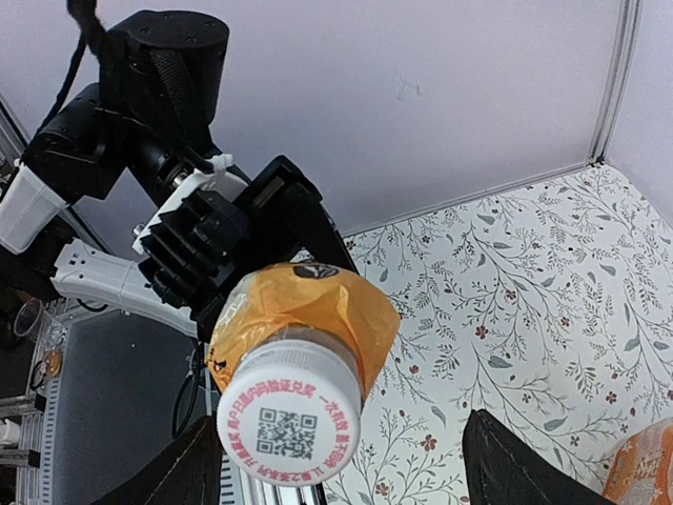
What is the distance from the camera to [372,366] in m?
0.088

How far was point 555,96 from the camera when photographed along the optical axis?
526mm

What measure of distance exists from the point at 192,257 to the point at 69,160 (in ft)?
0.535

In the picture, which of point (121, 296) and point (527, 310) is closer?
point (121, 296)

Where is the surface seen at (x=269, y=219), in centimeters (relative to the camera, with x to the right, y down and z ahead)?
(-3.4, -1.5, 17.4)

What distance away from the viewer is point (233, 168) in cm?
21.4

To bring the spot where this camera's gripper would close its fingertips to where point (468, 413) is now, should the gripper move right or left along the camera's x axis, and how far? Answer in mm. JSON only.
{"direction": "right", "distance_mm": 156}

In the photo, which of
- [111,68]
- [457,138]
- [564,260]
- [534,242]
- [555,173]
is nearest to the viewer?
[111,68]

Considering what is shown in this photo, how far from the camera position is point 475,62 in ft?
1.520

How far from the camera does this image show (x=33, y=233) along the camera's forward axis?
26.5cm

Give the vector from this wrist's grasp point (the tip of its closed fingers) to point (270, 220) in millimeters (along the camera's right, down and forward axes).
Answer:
(-34, -67, 80)

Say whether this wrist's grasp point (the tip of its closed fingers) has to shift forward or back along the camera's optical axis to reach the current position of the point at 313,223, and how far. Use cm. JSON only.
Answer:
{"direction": "forward", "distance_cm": 7.9}

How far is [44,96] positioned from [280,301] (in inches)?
20.98

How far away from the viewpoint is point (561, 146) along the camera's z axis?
61.9 cm

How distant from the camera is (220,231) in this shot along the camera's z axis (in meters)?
0.103

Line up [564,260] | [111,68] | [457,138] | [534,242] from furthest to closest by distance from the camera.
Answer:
[457,138] → [534,242] → [564,260] → [111,68]

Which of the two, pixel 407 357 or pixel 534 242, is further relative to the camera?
pixel 534 242

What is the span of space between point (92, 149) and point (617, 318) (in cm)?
62.3

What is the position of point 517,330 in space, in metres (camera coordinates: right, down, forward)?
(0.242, 0.108, 0.433)

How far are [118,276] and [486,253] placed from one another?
0.508 m

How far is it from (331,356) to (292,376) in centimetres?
1.2

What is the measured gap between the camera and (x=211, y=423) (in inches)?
3.48

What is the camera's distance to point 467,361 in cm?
42.4

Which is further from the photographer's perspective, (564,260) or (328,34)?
(564,260)

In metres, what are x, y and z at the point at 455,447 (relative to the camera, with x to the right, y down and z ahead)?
(0.137, 0.229, 0.358)

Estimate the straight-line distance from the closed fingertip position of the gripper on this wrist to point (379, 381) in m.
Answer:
0.361

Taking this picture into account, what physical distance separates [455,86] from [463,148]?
0.402 feet
